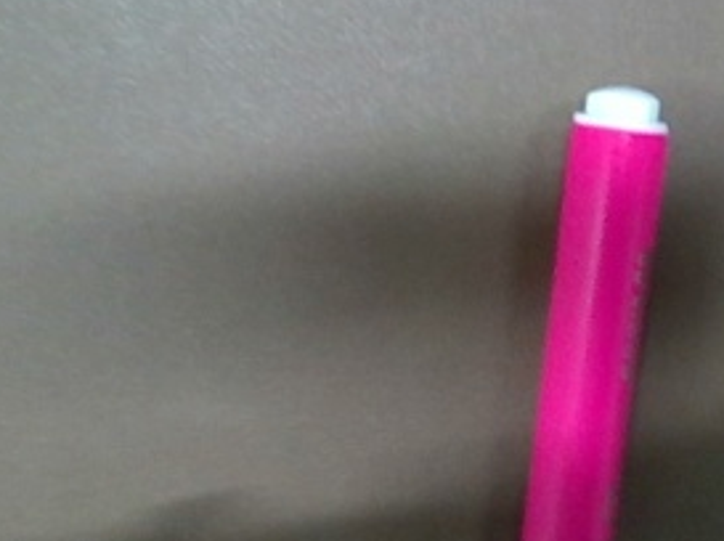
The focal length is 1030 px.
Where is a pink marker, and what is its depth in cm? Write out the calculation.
Location: (613, 171)
Edges: (534, 447), (621, 457)
Apparent span = √((621 − 534)² + (457 − 447)²) = 88 px
True span ≈ 1.3 cm
Distance from the camera = focal length × true span ÷ apparent span = 1030 × 1.3 ÷ 88 = 15.2 cm
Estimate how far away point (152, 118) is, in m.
0.15
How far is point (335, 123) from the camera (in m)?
0.15
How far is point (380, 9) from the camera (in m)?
0.15
